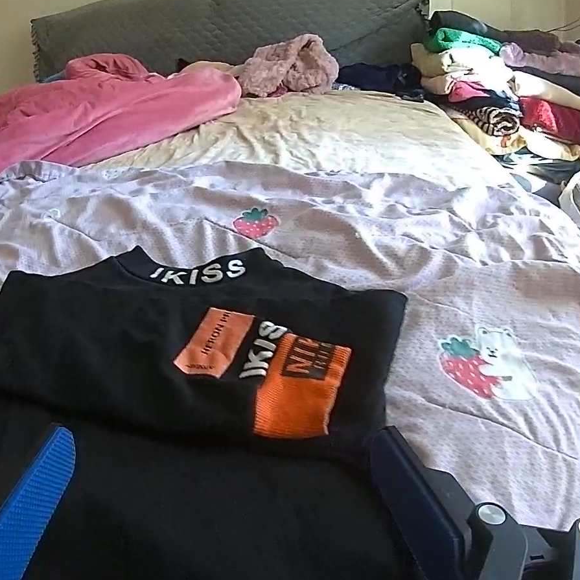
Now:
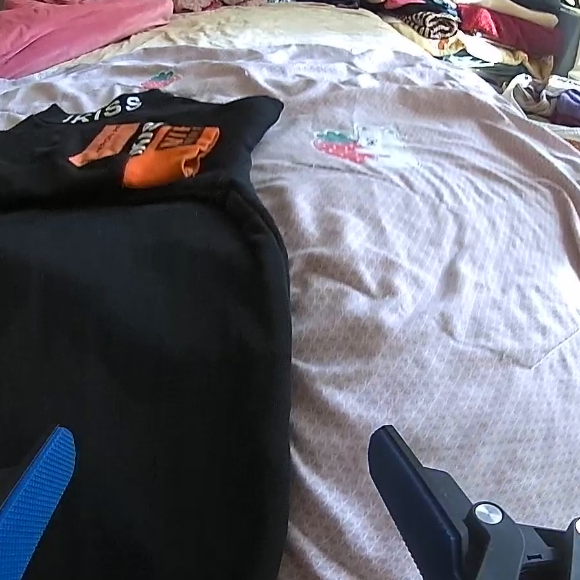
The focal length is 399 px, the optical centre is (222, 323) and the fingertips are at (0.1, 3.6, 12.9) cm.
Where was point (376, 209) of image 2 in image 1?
[507, 479]
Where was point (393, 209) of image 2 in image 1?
[520, 475]
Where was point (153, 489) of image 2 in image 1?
out of view
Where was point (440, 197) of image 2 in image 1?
[557, 444]
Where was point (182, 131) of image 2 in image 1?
[309, 346]
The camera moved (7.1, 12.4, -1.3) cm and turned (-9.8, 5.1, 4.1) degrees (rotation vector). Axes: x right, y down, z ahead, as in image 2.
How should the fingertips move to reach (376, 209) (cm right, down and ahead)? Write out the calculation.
Same point in image 1: (507, 479)
Lens distortion: too large to triangulate
Depth by eye ≈ 23.4 cm
Right of the camera ≈ 9.8 cm
Down from the camera ≈ -7.2 cm
From the fingertips = (right, down, depth) − fingertips = (9.8, -7.2, 23.4) − (0.1, 3.6, 12.9) = (9.7, -10.8, 10.5) cm
Is that point where the fingertips would close? no
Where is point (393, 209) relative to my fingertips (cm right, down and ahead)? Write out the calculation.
Same point in image 1: (520, 475)
Lens distortion: too large to triangulate
Depth by eye ≈ 23.6 cm
Right of the camera ≈ 11.2 cm
Down from the camera ≈ -7.4 cm
From the fingertips = (right, down, depth) − fingertips = (11.2, -7.4, 23.6) − (0.1, 3.6, 12.9) = (11.1, -11.0, 10.7) cm
Is that point where the fingertips would close? no
